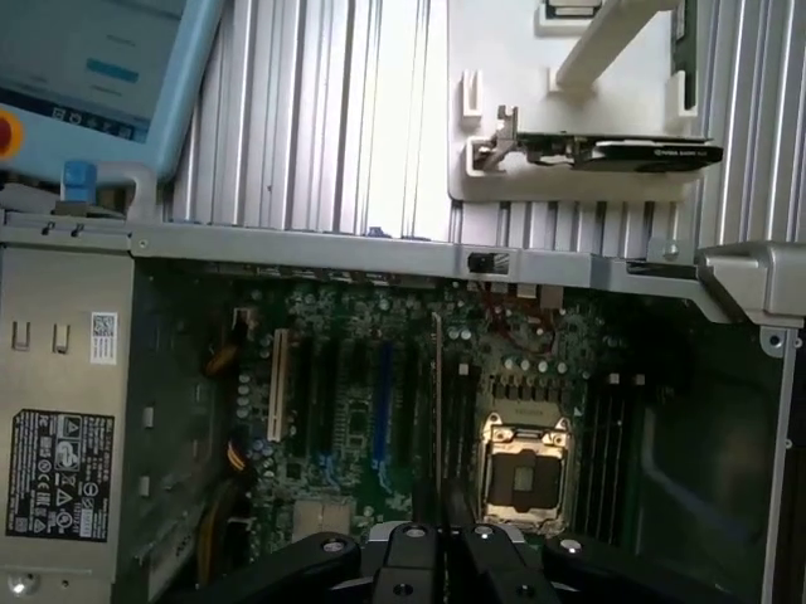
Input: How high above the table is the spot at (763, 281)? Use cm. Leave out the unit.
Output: 17
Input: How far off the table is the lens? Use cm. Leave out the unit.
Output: 41
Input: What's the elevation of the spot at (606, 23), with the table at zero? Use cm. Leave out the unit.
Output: 10
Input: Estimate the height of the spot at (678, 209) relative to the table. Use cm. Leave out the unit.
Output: 0
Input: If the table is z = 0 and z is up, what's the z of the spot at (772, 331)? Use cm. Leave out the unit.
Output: 17
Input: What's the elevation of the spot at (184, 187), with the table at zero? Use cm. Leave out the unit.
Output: 0
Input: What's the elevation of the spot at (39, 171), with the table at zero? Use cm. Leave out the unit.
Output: 3
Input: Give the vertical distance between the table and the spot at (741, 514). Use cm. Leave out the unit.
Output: 13
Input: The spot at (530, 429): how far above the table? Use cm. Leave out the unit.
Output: 2
